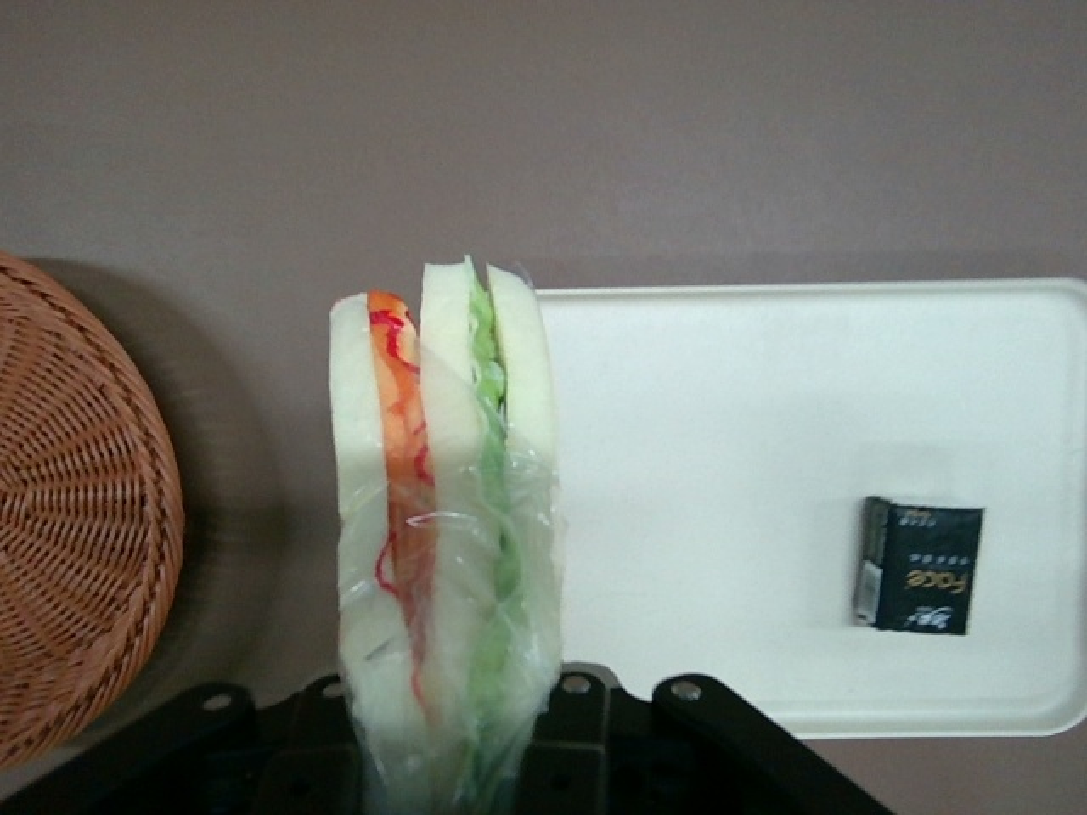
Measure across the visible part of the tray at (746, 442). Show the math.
True size: about 26.9 cm
Edges: (812, 285), (821, 737)
Size in pixels = sqrt((821 - 812)^2 + (737 - 285)^2) = 452 px
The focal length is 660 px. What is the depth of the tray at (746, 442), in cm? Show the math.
Distance from the camera = focal length * true size / size in pixels = 660 * 26.9 / 452 = 39.3 cm
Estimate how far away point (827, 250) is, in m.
0.374
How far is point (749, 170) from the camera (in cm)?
37.2
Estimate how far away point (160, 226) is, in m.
0.380
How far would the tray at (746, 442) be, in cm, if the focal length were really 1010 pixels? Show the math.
Distance from the camera = focal length * true size / size in pixels = 1010 * 26.9 / 452 = 60.1 cm
